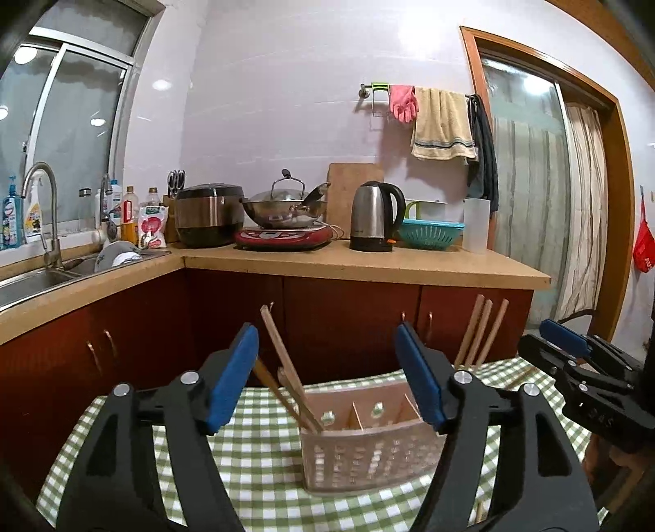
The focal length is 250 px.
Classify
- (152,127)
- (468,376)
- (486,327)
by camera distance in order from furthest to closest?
(152,127) → (486,327) → (468,376)

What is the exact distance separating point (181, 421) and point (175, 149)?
1669 mm

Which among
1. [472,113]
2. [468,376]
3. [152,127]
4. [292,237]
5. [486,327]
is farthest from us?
[152,127]

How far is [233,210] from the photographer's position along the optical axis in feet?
3.034

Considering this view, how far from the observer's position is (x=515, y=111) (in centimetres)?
107.3

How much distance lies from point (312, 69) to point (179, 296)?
125.4 centimetres

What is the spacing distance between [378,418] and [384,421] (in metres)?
0.013

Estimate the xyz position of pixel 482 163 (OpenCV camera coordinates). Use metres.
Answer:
(0.688, -0.449, 0.911)

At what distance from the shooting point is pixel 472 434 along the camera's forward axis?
1.98 inches

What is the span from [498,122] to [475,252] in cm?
100.1

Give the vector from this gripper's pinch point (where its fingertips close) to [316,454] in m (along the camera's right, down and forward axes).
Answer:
(-0.011, 0.147, 0.060)

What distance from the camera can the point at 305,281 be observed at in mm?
670

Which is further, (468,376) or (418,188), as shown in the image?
(418,188)

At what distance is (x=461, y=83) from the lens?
913mm

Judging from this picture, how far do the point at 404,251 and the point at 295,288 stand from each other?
41.0cm

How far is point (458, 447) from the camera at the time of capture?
48 mm

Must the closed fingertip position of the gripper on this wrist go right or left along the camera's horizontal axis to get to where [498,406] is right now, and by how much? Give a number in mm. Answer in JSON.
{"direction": "right", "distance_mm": 58}

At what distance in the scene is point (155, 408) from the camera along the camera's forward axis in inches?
2.38

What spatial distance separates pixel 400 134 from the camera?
1.052m

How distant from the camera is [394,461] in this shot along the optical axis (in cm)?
20.7

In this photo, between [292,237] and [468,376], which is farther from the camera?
[292,237]

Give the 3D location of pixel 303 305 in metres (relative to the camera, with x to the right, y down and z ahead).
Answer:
(-0.066, 0.113, 0.685)

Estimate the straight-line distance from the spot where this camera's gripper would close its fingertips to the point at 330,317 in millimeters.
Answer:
558

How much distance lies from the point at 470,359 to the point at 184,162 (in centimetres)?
166.5

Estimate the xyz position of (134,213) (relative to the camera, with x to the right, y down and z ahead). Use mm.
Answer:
(-839, -220, 840)

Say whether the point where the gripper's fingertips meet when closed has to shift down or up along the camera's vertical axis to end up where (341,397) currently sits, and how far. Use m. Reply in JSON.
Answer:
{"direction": "down", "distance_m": 0.107}

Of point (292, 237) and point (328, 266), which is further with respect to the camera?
point (292, 237)
